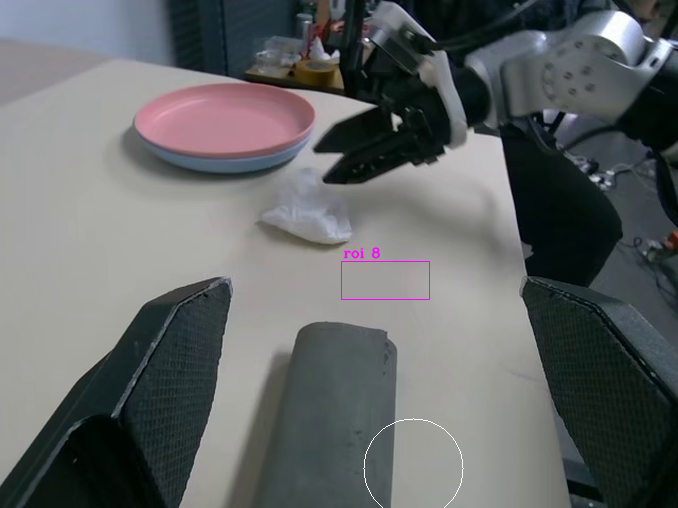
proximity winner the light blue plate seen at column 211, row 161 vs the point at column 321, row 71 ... The light blue plate seen at column 211, row 161.
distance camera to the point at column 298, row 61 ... 45.4 inches.
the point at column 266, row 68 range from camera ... 45.8 inches.
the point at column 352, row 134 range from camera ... 14.5 inches.
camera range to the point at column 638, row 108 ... 11.3 inches.
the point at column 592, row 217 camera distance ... 31.8 inches.
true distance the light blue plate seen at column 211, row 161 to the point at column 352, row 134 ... 5.4 inches.
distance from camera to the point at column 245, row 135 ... 18.8 inches.
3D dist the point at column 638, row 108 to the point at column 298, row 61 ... 40.2 inches.
